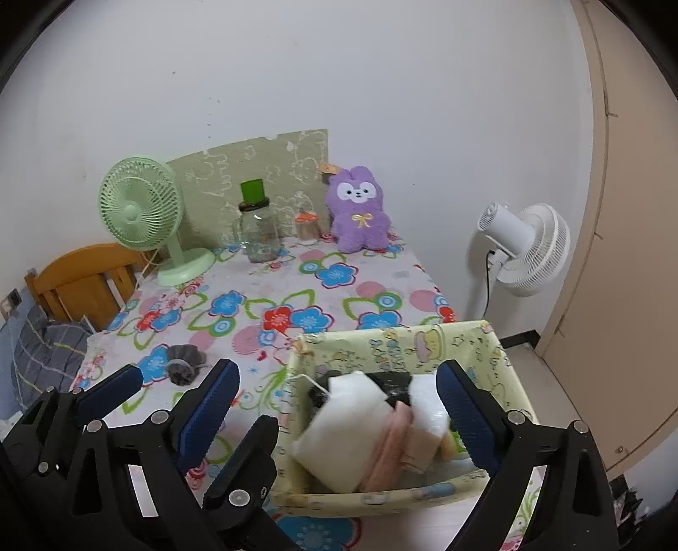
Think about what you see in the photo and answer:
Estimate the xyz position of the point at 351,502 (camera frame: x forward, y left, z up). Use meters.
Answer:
(0.115, -0.008, -0.124)

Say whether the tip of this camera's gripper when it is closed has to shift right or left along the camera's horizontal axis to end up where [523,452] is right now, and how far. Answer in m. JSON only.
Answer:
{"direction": "right", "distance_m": 0.052}

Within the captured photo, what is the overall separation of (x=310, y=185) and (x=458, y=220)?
1.498 feet

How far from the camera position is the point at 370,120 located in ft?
1.816

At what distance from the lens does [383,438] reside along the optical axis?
0.190m

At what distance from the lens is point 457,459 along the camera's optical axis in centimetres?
19.6

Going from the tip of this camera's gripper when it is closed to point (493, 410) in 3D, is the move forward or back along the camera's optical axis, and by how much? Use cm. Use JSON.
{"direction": "back", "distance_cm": 5.9}

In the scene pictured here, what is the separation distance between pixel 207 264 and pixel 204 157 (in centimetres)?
28.8

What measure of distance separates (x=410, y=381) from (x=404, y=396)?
0.64 inches

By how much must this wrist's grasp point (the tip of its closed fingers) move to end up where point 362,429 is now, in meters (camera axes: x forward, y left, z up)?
(0.053, -0.019, -0.072)

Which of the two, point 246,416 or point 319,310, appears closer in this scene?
point 246,416

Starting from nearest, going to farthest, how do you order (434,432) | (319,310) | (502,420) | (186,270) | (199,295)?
(502,420)
(434,432)
(319,310)
(199,295)
(186,270)

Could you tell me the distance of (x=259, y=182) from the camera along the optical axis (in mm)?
506

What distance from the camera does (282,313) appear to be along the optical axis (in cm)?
42.6

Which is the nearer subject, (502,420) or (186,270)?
(502,420)

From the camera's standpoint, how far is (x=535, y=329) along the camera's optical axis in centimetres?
107.9

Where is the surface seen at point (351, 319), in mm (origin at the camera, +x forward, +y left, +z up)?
(401, -23, -45)

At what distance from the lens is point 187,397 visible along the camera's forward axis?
79 mm

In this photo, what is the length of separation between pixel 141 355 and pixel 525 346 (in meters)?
1.609

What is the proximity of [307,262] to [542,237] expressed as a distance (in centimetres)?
60.8

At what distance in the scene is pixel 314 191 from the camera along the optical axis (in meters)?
0.649

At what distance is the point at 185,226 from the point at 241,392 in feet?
1.863

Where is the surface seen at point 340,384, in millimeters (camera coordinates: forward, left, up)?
(193, -3, -72)

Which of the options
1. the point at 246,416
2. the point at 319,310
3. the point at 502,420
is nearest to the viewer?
the point at 502,420

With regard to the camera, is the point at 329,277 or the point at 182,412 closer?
the point at 182,412

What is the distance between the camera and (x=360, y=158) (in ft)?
1.995

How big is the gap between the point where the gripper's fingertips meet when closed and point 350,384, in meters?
0.075
